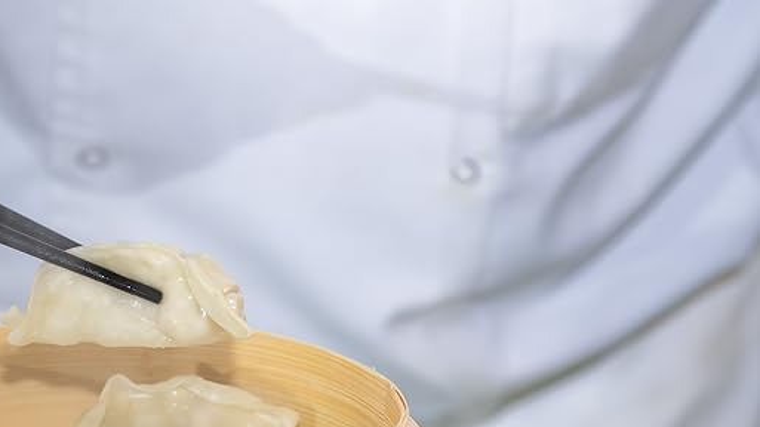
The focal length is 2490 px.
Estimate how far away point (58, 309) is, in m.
0.781
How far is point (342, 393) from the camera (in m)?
0.771
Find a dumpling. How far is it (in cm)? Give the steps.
Position in the image: (129, 315)
Opposite edges: (2, 318), (239, 297)
Size in pixels = sqrt((239 - 2)^2 + (318 - 297)^2) = 238 px
True size: about 7.5 cm
Depth = focal length * true size / size in pixels = 2490 * 7.5 / 238 = 78.5 cm
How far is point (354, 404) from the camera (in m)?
0.765
